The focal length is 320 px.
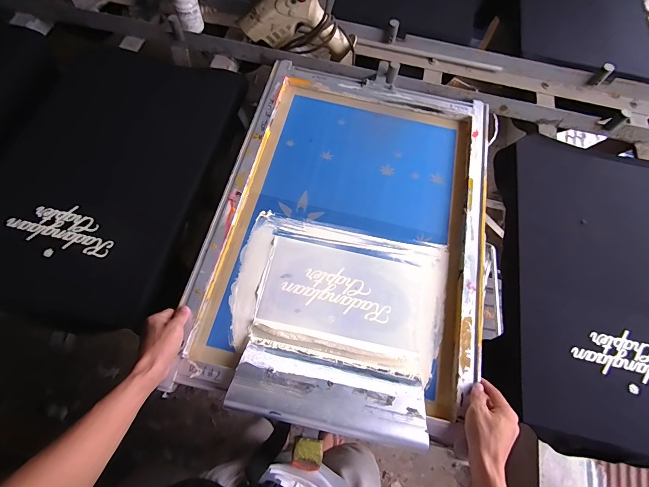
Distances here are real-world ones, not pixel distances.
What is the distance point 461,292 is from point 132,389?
558 mm

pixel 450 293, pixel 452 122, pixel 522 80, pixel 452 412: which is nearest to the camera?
pixel 452 412

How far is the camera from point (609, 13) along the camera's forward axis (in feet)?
3.397

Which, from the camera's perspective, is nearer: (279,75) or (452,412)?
(452,412)

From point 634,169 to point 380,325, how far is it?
75.7 centimetres

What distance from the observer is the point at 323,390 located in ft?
1.642

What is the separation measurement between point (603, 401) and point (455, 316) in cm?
29.6

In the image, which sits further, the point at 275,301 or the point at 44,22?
the point at 44,22

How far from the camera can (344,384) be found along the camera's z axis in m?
0.516

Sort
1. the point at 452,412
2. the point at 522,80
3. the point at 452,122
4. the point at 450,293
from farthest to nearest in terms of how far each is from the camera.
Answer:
1. the point at 522,80
2. the point at 452,122
3. the point at 450,293
4. the point at 452,412

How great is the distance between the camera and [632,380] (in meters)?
0.567

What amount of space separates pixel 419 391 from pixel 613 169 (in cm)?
75.6

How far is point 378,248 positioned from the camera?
2.123 feet

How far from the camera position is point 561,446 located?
601 millimetres

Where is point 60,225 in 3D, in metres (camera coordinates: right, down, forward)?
(-0.527, -0.037, 0.634)

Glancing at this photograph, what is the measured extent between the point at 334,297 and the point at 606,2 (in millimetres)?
1363

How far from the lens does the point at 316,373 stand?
1.710 ft

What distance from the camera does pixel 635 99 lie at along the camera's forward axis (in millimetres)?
865

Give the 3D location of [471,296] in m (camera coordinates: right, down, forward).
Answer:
(0.275, 0.098, 0.591)

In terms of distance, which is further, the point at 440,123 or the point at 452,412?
the point at 440,123

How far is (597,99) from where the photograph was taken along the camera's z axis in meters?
0.851

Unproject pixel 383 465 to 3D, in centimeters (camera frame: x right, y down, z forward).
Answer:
(24.3, 91.3, 130.5)

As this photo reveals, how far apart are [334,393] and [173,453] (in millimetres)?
1136
